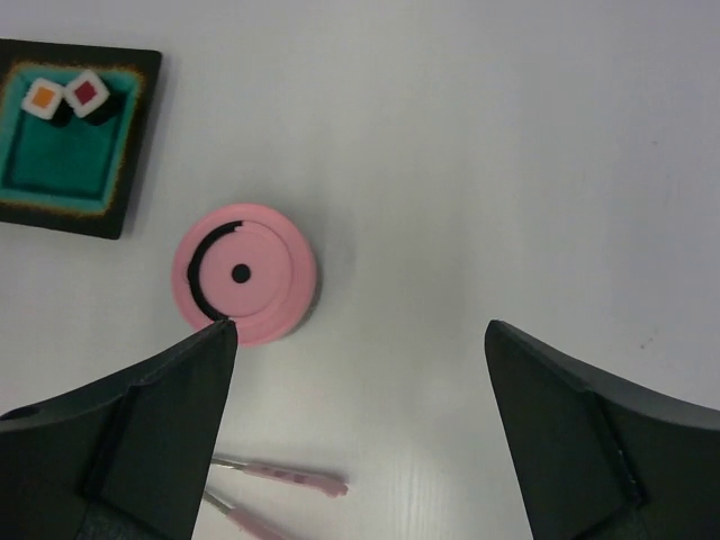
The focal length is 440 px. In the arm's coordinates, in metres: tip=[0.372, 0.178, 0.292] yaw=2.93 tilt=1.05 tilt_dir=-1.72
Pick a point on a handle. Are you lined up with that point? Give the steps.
Handle: at (321, 483)
Where the gripper would land if lowered vertically: (396, 345)
Offset right in the picture ≈ -0.072 m
Offset up in the picture ≈ -0.126 m
Picture right, in the arm's axes = (cos(yaw), sin(yaw)) = (cos(2.93), sin(2.93)) = (-0.978, 0.210)
Picture up, in the arm's axes = (-sin(yaw), cos(yaw)) = (-0.210, -0.978)
Move = offset right × picture right + offset up × picture up = -0.072 × (-0.978, 0.210) + (-0.126) × (-0.210, -0.978) = (0.097, 0.108) m
New position = tip + move = (0.372, 0.178) + (0.097, 0.108) = (0.469, 0.286) m
Distance to move = √(0.097² + 0.108²) = 0.145 m
Lined up (within 0.02 m)? 0.145 ≥ 0.02, so no
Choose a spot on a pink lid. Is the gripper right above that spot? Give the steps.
Pink lid: at (243, 264)
Where the gripper would land if lowered vertically: (396, 345)
Offset right in the picture ≈ -0.125 m
Offset up in the picture ≈ 0.067 m
Picture right, in the arm's axes = (cos(yaw), sin(yaw)) = (cos(2.93), sin(2.93)) = (-0.978, 0.210)
Picture up, in the arm's axes = (-sin(yaw), cos(yaw)) = (-0.210, -0.978)
Move = offset right × picture right + offset up × picture up = -0.125 × (-0.978, 0.210) + 0.067 × (-0.210, -0.978) = (0.108, -0.092) m
New position = tip + move = (0.372, 0.178) + (0.108, -0.092) = (0.480, 0.086) m
Distance to move = √(0.108² + (-0.092)²) = 0.142 m
Lined up (within 0.02 m)? 0.142 ≥ 0.02, so no
